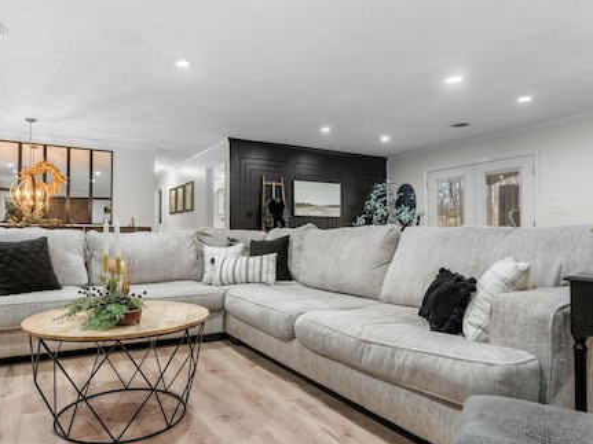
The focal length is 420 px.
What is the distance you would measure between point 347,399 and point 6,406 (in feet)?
5.63

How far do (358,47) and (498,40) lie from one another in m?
1.06

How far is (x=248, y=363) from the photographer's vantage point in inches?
110

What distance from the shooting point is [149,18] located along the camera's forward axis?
9.36 feet

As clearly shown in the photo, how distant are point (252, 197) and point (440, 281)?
482cm

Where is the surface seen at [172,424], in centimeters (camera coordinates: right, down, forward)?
(-56, 92, 184)

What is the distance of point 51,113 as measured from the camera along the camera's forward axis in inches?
196

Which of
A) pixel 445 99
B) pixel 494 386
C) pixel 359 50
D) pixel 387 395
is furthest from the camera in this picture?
pixel 445 99

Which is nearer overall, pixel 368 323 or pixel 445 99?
pixel 368 323

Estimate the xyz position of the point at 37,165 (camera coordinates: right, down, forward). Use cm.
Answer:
(-353, -77, 536)

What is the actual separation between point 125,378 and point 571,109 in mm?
5718

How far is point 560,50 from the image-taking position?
3.66m

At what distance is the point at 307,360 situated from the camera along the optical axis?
2310 millimetres

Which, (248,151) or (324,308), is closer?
(324,308)

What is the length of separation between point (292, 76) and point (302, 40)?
2.50 ft

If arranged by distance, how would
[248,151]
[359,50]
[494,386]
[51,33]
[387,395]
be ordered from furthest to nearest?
[248,151], [359,50], [51,33], [387,395], [494,386]

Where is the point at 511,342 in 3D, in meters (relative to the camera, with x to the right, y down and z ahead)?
(0.79, 0.45, 1.65)

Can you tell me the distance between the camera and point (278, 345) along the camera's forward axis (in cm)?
258

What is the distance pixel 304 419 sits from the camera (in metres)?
1.97

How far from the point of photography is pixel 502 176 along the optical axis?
6627mm

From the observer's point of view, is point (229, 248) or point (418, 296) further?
point (229, 248)

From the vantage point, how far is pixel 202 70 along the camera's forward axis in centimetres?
382

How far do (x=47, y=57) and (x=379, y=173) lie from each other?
6162mm
